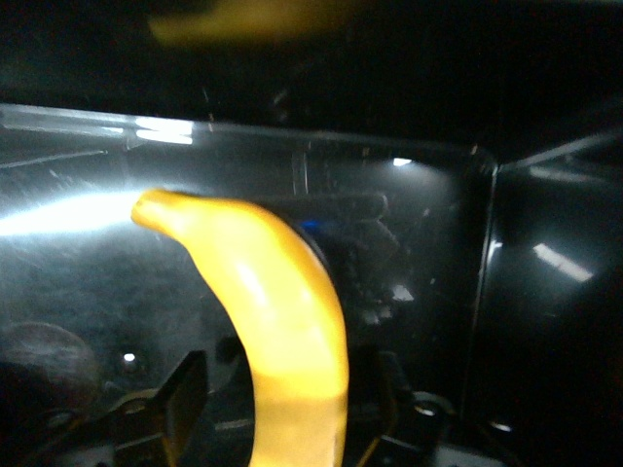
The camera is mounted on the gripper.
> Who's farther from the camera here, the surface at x=600, y=360 or the surface at x=265, y=92?
the surface at x=265, y=92
> From where the camera sits, does the surface at x=596, y=71 lie nearer than the surface at x=96, y=124? True or false?
true
> Tell me by how much the surface at x=270, y=408 is farther from the camera than the surface at x=533, y=56. Use millimetres.
28mm
> Depth estimate for the surface at x=28, y=338, please. Use millimetres.
172mm
> How far would I have to move to get from the surface at x=28, y=338 to the surface at x=96, y=124 in a straight line in millimetres?
103mm
> I'd like to know the distance between the surface at x=270, y=408 and the surface at x=265, y=92. Use millimetres.
114mm
